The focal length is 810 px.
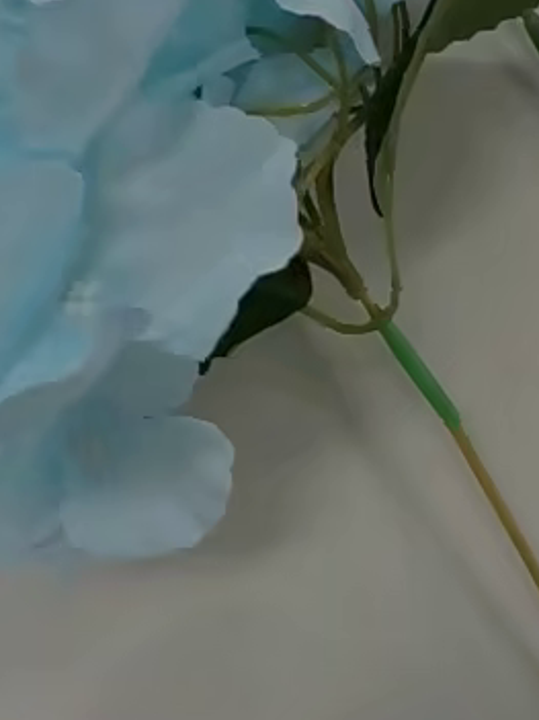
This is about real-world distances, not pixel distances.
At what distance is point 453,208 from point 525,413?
59 millimetres

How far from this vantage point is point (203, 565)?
0.20 m

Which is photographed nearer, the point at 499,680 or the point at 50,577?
the point at 50,577

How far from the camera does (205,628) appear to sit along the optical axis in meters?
0.19

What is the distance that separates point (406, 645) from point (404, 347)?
0.07m

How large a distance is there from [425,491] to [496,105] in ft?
0.36

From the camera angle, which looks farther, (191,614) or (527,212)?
(527,212)

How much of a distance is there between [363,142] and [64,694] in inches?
5.92

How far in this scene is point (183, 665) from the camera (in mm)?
192

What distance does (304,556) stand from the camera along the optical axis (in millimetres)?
201

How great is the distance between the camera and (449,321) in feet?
0.70

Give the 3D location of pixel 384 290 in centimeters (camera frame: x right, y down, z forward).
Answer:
(3.0, -1.9, 20.9)

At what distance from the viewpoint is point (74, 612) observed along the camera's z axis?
0.612 ft

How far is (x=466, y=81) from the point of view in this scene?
21.9 cm

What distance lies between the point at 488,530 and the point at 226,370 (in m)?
0.08

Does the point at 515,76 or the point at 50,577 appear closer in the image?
the point at 50,577

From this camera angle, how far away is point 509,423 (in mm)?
217

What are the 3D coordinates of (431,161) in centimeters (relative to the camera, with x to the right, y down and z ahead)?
(4.4, -5.5, 21.5)

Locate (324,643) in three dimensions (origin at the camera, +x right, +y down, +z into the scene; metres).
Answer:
(0.014, 0.069, 0.202)

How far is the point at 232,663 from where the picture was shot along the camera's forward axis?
0.641 ft

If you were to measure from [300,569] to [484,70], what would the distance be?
0.476 feet
